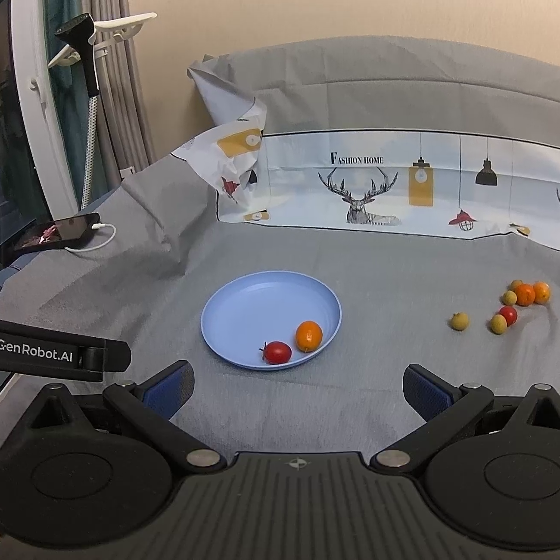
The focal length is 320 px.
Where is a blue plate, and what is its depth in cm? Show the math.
Pixel: (250, 301)
Endpoints: (200, 320), (341, 320)
Span in pixels = 341 − 200 = 141 px
Actual span ≈ 19.3 cm
Depth = focal length × actual span / span in pixels = 320 × 19.3 / 141 = 43.8 cm
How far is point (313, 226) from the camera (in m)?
0.680
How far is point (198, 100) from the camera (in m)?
0.899
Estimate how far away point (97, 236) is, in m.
0.403
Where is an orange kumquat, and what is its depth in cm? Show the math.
Pixel: (309, 336)
Endpoints: (305, 352), (312, 321)
Span in pixels = √((312 − 305)² + (352 − 321)²) = 32 px
Actual span ≈ 4.1 cm
Depth = focal length × actual span / span in pixels = 320 × 4.1 / 32 = 41.0 cm
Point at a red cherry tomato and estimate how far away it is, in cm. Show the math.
Pixel: (277, 351)
Endpoints: (262, 353), (292, 353)
Span in pixels = 292 − 262 = 30 px
Actual span ≈ 3.6 cm
Depth = focal length × actual span / span in pixels = 320 × 3.6 / 30 = 38.4 cm
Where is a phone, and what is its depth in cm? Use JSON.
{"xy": [52, 237], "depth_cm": 37.1}
